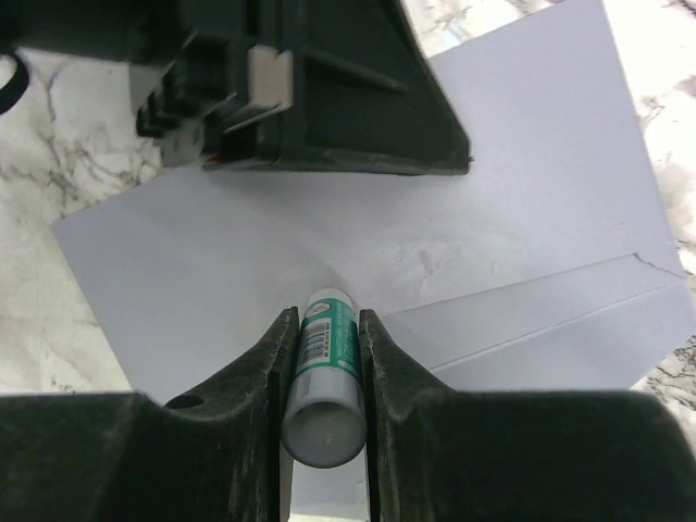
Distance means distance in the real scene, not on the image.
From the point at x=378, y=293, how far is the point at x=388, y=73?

About 8.0 cm.

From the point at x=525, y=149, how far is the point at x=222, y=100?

About 12.0 cm.

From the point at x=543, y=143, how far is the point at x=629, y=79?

About 3.6 cm.

